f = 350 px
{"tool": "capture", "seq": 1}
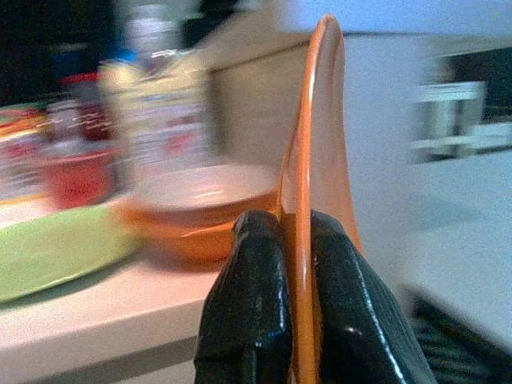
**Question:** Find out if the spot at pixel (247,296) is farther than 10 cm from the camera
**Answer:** nope

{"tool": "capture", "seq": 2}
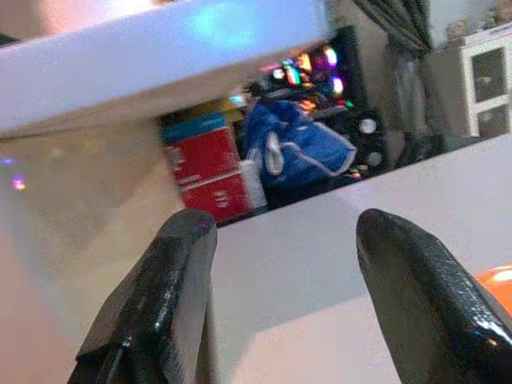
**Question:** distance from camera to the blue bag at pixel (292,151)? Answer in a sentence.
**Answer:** The estimated depth of the blue bag at pixel (292,151) from the camera is 85.3 cm.

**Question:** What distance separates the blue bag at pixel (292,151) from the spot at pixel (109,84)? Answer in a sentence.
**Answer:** The blue bag at pixel (292,151) and the spot at pixel (109,84) are 69.8 cm apart.

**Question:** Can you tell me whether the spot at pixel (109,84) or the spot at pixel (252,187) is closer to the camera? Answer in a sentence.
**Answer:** Looking at the spot at pixel (109,84) and the spot at pixel (252,187), the camera sits closer to the spot at pixel (109,84).

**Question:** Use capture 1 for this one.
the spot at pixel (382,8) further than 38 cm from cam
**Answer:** nope

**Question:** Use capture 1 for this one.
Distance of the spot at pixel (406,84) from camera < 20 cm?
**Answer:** nope

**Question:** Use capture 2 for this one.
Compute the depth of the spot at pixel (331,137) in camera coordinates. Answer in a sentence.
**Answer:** The estimated depth of the spot at pixel (331,137) from the camera is 89.8 cm.

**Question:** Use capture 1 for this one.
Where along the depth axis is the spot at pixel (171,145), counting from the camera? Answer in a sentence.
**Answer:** From where the picture was taken, the spot at pixel (171,145) is about 54.2 cm away.

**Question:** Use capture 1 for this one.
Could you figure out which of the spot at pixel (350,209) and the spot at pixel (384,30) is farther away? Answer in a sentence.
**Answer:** Of the pair the spot at pixel (350,209) and the spot at pixel (384,30), the one farther out is the spot at pixel (384,30).

